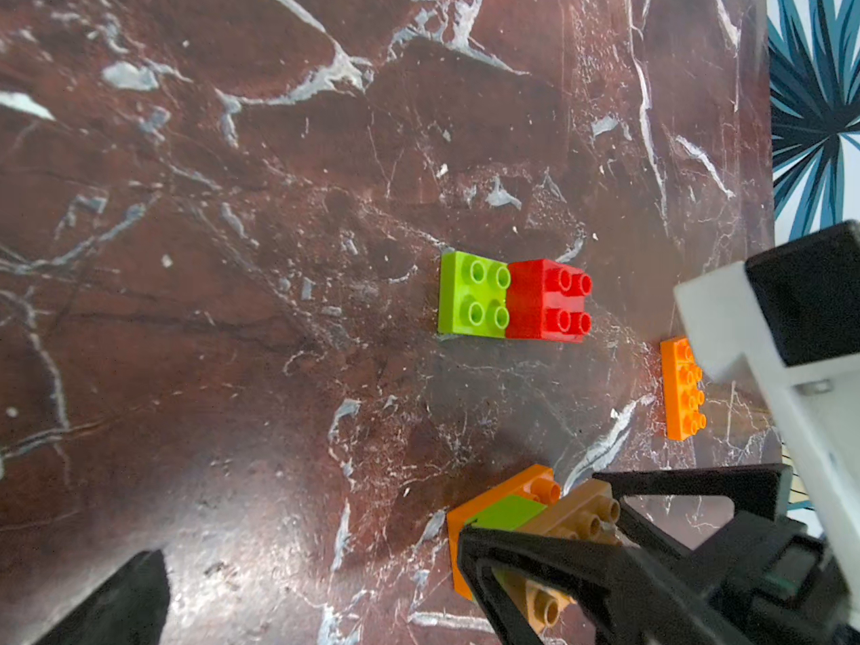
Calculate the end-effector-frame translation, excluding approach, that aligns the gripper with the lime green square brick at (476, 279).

The move is 1.5in right and 0.5in up.

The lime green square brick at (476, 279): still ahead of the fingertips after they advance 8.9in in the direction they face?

no

